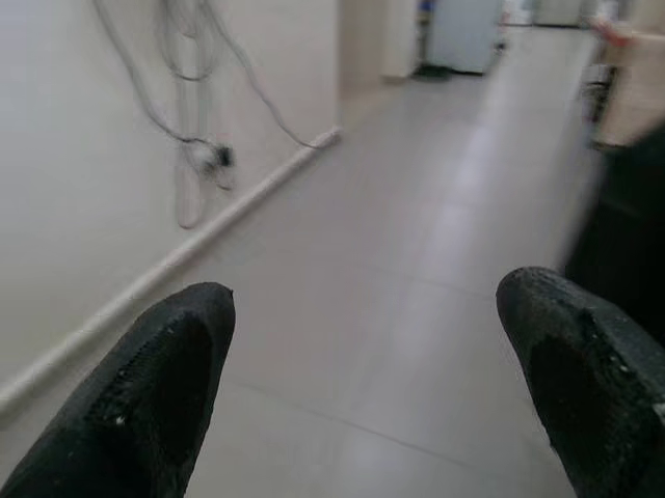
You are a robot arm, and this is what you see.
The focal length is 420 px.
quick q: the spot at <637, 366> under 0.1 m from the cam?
yep
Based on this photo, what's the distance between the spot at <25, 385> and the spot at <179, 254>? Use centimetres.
47.9
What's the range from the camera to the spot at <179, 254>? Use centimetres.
121.8
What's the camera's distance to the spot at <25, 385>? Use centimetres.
86.2
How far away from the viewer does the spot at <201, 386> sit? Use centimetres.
8.1
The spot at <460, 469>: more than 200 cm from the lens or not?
nope
